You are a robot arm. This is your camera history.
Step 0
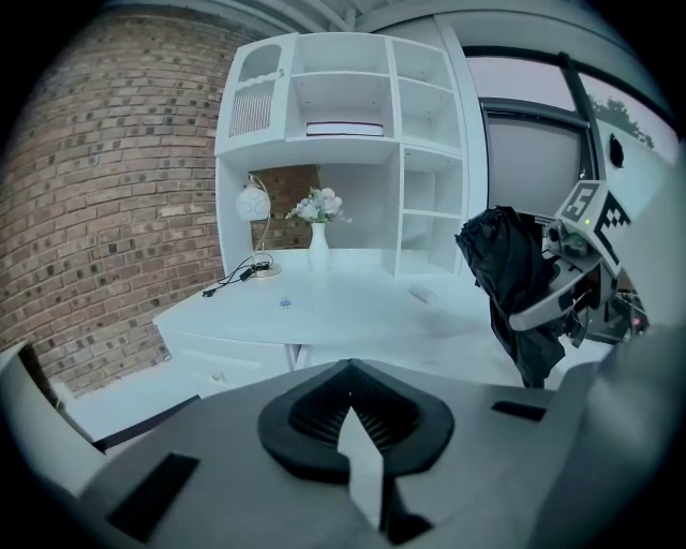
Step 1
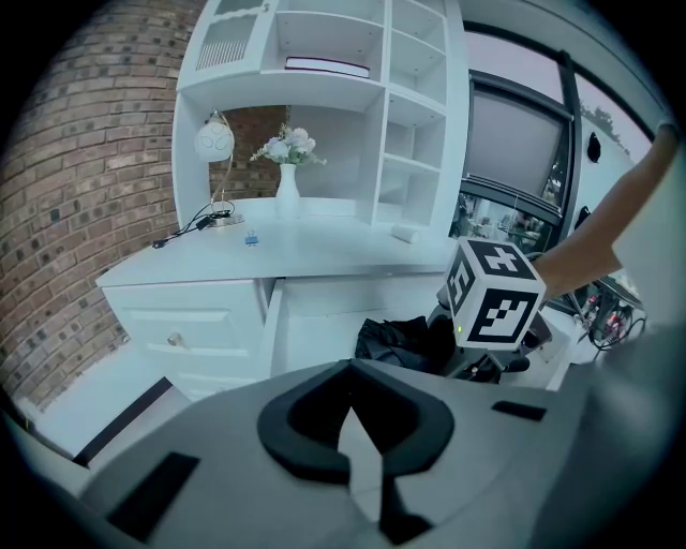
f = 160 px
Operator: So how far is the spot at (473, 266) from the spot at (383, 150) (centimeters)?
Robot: 54.3
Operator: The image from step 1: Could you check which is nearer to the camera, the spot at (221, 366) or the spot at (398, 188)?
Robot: spot at (221, 366)
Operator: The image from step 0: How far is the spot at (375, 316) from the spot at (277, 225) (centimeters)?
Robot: 92.9
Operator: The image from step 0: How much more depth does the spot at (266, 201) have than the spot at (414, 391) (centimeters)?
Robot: 46.4
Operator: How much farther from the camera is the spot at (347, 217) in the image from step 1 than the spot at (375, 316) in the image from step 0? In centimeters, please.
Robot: 38.2
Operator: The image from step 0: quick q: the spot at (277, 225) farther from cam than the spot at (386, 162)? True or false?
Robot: true
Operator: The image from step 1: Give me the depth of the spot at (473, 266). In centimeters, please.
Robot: 10.6
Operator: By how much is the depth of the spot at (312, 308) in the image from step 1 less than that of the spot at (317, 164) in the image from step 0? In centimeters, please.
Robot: 80.1
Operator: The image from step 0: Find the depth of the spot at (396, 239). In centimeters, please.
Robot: 59.1
